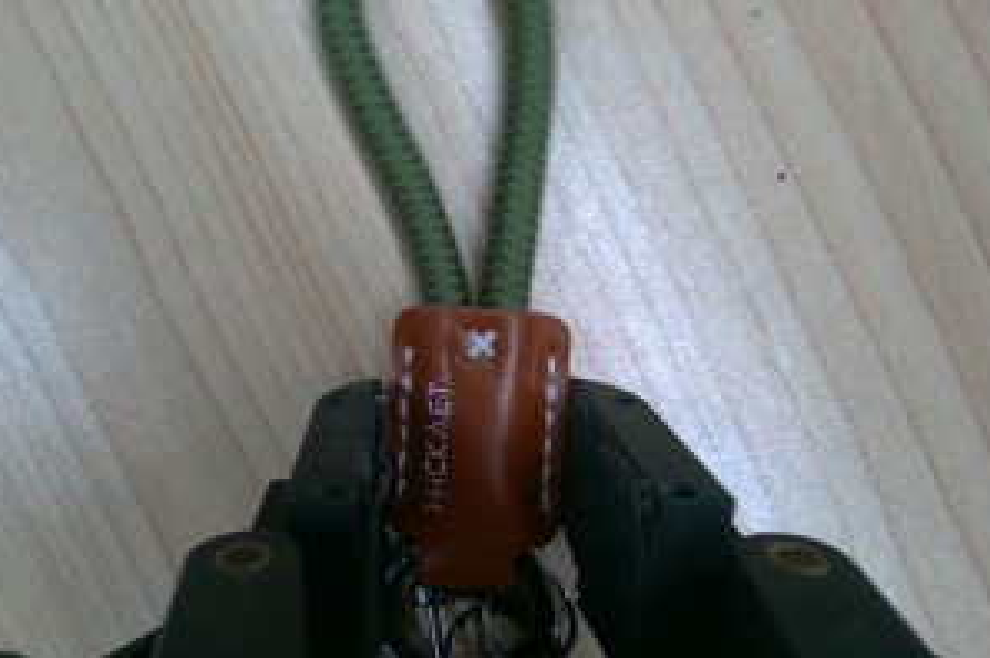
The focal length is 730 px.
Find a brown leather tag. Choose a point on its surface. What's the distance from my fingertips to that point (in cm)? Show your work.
Where the fingertips would meet: at (471, 440), depth: about 11.2 cm
Brown leather tag: at (476, 390), depth: about 8.3 cm
Forward = object depth - fingertip depth = 8.3 - 11.2 = -2.9 cm
Right of the fingertips: about -0.2 cm
Down from the fingertips: about -0.7 cm
Total distance = sqrt(forward^2 + right^2 + down^2) = sqrt((-2.9)^2 + (-0.2)^2 + (-0.7)^2) = 3.0 cm
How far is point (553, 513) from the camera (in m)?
0.087
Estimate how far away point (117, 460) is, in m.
0.112
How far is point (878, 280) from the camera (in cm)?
10.8
